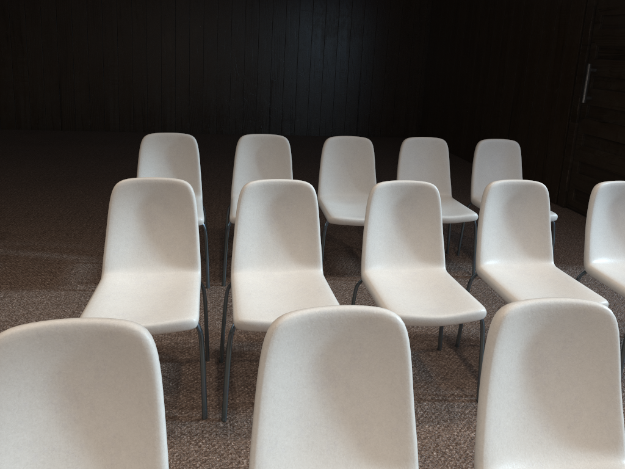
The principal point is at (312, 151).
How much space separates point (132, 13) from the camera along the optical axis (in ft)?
26.6

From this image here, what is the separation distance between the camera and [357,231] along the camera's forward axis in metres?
4.51

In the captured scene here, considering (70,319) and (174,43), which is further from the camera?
(174,43)

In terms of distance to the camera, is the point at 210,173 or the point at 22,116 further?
the point at 22,116

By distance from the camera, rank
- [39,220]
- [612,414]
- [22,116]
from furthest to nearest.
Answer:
[22,116]
[39,220]
[612,414]

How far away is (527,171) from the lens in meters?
6.15

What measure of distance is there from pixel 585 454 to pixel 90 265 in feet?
10.1

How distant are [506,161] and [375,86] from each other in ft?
16.7

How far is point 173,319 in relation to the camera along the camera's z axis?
2058 millimetres

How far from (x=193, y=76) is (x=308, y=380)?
24.8 ft

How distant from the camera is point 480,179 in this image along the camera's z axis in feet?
13.2

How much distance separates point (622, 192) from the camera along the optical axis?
288 centimetres

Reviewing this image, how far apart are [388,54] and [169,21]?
3.56 m

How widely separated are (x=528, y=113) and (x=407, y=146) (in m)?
2.88

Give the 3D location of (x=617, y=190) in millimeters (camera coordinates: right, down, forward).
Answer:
(1638, 206, 2868)

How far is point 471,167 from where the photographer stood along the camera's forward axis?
7232mm

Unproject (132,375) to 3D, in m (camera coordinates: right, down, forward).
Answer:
(-0.42, 0.51, 1.23)

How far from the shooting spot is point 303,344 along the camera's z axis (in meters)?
1.32

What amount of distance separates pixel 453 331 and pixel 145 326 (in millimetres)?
1748

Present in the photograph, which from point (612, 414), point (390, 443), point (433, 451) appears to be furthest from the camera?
point (433, 451)

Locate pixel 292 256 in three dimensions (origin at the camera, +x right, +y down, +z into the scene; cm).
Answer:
(-9, 50, 256)

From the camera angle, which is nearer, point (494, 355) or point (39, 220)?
point (494, 355)

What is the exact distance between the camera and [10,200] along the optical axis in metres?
4.82
